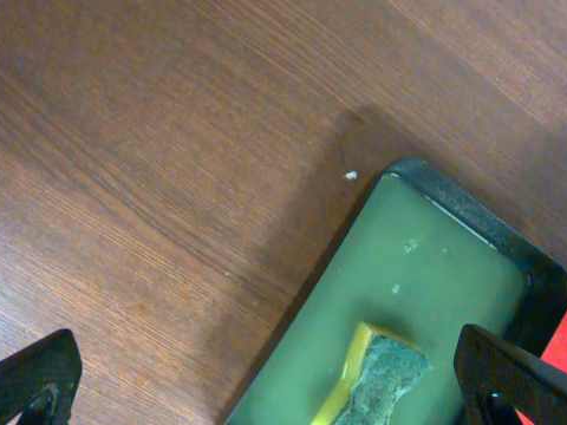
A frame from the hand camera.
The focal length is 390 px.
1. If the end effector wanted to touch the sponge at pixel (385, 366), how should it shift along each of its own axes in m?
right: 0.088 m, then down: 0.159 m, then forward: 0.138 m
